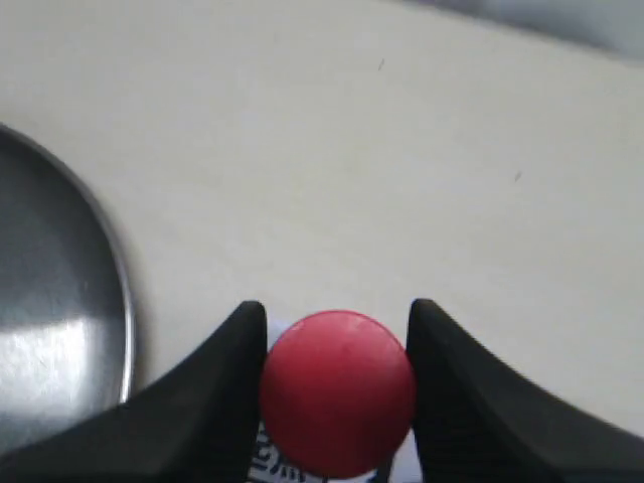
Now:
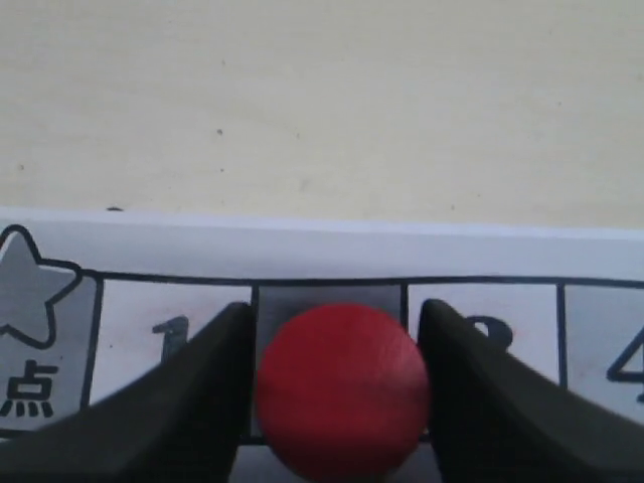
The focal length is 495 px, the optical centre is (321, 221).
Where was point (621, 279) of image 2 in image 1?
out of view
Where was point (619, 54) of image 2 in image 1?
out of view
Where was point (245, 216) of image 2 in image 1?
hidden
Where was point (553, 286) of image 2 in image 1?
out of view
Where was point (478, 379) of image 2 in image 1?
on the gripper
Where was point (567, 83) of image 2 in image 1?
out of view
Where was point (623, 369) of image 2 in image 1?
out of view
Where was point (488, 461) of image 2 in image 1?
on the gripper
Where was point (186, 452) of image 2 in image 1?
on the gripper
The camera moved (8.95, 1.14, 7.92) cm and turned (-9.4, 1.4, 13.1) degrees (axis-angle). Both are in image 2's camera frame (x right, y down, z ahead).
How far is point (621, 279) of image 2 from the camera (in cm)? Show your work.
In image 1: out of view, so can't triangulate
Depth by eye ≈ 15.1 cm
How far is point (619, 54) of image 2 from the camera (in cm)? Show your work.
In image 1: out of view, so can't triangulate
Depth by eye ≈ 16.9 cm
